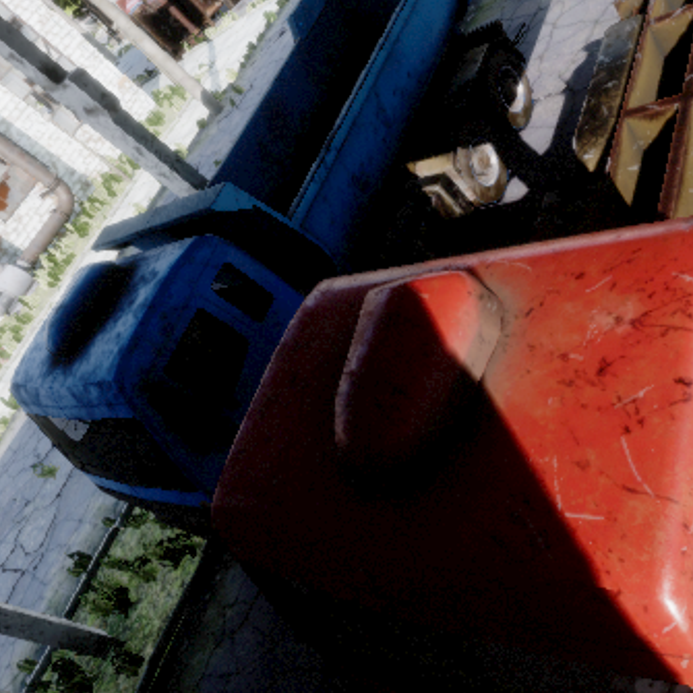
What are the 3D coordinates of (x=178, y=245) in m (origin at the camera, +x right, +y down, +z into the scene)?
(-1.56, -1.00, 6.74)

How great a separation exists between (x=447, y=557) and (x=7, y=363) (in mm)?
22844

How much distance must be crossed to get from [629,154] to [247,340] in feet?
14.1

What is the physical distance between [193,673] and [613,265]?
8.34 meters

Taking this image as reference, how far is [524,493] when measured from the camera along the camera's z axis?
8.09 ft

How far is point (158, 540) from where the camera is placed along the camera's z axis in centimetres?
1089

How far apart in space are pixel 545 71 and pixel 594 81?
13.0 ft

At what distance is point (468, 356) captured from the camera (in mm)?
2868

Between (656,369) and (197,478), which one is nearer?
(656,369)

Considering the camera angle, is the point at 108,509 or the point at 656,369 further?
the point at 108,509

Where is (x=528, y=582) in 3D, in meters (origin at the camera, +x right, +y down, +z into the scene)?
(0.66, 0.84, 2.32)

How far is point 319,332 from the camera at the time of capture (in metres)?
4.04

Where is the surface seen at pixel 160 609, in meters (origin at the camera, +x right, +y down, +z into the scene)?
(-2.57, 3.78, 10.29)

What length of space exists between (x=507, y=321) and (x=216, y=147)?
65.5 ft

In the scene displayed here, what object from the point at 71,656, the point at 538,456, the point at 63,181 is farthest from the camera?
the point at 63,181

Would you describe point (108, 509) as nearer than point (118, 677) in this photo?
No

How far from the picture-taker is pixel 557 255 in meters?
3.02

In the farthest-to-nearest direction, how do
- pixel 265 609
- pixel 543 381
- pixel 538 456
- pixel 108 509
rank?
pixel 108 509, pixel 265 609, pixel 543 381, pixel 538 456

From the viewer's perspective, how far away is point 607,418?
92.6 inches

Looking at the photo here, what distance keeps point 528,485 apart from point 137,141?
404 inches

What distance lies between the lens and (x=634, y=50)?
282 inches

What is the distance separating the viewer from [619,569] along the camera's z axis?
209 cm

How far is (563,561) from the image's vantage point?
225 centimetres
